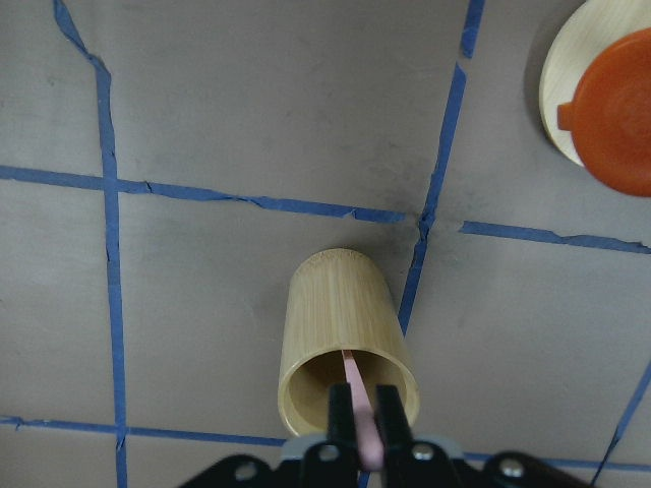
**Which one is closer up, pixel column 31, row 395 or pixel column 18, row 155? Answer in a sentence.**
Of pixel column 31, row 395 and pixel column 18, row 155, the lower depth value goes to pixel column 18, row 155.

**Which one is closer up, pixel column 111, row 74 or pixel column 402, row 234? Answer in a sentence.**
Of pixel column 111, row 74 and pixel column 402, row 234, the lower depth value goes to pixel column 111, row 74.

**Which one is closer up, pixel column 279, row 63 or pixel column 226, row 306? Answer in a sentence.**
Of pixel column 279, row 63 and pixel column 226, row 306, the lower depth value goes to pixel column 279, row 63.

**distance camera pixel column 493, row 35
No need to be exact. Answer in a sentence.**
In this image, the depth of pixel column 493, row 35 is roughly 308 mm.

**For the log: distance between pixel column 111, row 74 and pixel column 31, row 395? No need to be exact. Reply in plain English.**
Straight-line distance, pixel column 111, row 74 to pixel column 31, row 395: 296 mm.

